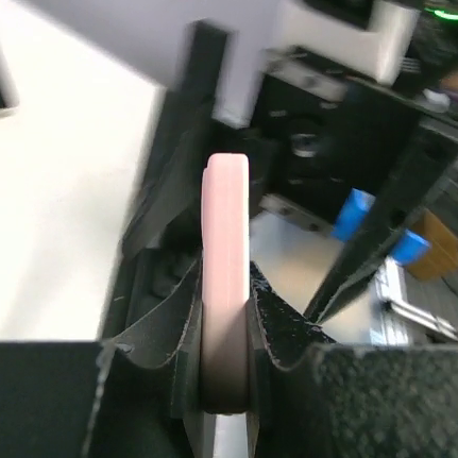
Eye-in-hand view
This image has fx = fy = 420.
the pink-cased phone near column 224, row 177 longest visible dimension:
7.0 centimeters
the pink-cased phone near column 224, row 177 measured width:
1.2 centimeters
